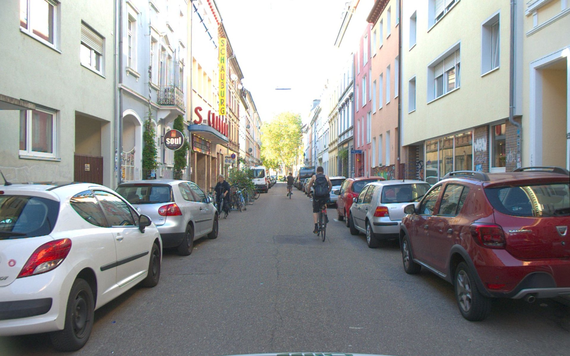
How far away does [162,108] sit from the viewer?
22563 millimetres

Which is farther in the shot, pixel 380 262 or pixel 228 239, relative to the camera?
pixel 228 239

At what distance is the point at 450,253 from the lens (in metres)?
5.91

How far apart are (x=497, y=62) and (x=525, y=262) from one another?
33.9 ft

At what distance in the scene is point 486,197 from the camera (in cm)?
525

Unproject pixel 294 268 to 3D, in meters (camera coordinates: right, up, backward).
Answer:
(0.08, -1.50, -8.13)

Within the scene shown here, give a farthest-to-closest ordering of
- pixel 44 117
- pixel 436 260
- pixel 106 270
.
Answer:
pixel 44 117 → pixel 436 260 → pixel 106 270

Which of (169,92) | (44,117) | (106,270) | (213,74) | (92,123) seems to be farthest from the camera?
(213,74)

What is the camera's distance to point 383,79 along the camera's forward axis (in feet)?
92.6

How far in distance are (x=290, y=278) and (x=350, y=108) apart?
117 ft

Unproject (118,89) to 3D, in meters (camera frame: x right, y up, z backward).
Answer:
(-6.12, 2.90, -17.11)

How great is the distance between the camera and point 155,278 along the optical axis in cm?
685

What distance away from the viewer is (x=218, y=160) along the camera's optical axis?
1778 inches

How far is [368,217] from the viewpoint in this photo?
35.4ft

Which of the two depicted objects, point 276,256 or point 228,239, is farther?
point 228,239

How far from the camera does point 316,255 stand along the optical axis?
944 cm

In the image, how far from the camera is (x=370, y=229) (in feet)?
35.3

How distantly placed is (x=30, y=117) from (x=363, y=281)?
8.99m

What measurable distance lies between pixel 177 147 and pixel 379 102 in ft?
40.9

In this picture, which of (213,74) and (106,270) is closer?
(106,270)

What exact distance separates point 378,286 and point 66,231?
4.38m

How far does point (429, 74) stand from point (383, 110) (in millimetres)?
8574

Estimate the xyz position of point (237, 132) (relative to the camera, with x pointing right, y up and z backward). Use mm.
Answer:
(-6802, 5293, -61880)
